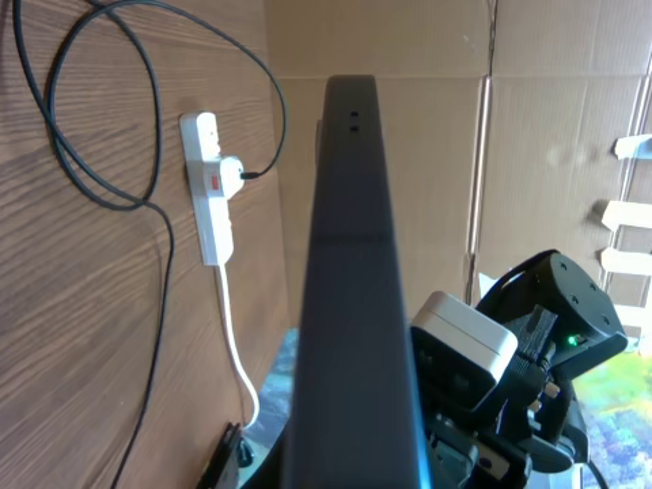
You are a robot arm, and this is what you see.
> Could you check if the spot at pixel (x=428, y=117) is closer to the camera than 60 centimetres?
No
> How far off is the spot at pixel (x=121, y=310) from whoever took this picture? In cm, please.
Roughly 45.8 centimetres.
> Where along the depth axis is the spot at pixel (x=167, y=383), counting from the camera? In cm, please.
Roughly 54.4 centimetres.
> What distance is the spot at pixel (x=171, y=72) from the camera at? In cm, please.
54.4 centimetres.
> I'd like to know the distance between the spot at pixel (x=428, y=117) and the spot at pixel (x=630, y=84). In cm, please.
Around 39.3 centimetres.
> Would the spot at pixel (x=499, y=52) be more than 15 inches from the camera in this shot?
Yes
